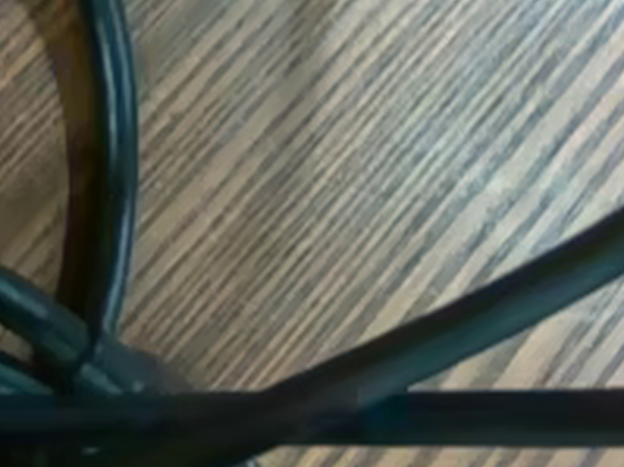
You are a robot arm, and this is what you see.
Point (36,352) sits 4.8 in from the camera.
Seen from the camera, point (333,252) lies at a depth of 5.8 in.
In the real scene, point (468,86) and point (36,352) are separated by 2.9 in, point to point.
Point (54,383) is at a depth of 4.8 in.
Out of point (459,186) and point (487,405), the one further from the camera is point (459,186).
